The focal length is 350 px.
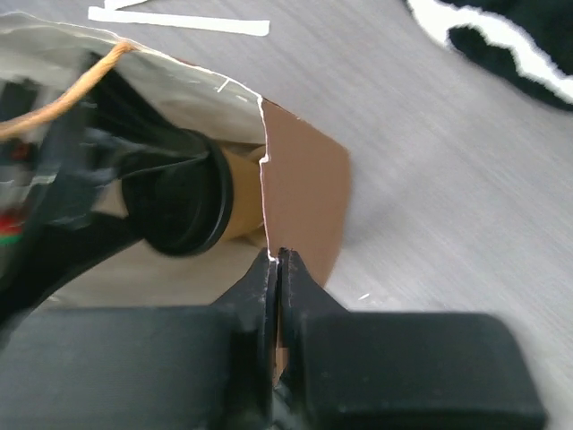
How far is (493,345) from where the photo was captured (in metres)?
0.033

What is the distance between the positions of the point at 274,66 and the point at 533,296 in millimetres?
380

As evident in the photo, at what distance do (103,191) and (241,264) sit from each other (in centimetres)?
23.6

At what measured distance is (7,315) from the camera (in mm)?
157

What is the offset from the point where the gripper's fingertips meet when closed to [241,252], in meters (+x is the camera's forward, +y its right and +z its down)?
(0.203, -0.044, 0.020)

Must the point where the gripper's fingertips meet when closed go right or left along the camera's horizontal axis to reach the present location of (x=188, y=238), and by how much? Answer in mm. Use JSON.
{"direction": "left", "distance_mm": 61}

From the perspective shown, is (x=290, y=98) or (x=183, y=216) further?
(x=290, y=98)

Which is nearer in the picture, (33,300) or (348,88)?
(33,300)

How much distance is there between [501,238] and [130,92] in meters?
0.372

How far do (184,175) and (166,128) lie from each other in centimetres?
3.1

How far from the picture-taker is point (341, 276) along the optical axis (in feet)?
1.295

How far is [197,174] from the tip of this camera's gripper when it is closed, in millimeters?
96

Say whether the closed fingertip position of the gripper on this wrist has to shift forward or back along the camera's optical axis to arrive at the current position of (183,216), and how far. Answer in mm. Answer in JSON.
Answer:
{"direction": "forward", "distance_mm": 73}

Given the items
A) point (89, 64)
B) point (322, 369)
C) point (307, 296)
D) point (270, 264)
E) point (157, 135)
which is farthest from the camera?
point (157, 135)

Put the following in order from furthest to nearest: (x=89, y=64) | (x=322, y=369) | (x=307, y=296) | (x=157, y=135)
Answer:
(x=157, y=135) > (x=89, y=64) > (x=307, y=296) > (x=322, y=369)

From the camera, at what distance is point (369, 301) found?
389 millimetres

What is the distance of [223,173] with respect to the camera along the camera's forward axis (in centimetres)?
22.4

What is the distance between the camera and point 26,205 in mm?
111

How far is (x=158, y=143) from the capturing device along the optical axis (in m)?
0.185

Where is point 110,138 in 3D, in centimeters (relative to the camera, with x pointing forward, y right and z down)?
(13.9, -7.1, -3.0)

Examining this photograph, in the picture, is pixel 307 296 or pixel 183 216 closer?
pixel 307 296

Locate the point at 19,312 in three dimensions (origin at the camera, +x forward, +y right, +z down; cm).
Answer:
(16.0, -12.4, 4.5)

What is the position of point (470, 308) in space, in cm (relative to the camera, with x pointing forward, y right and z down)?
(37.2, 19.5, 10.0)

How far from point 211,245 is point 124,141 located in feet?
0.293

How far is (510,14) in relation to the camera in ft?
1.080

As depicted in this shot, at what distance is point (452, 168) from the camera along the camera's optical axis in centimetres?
37.8
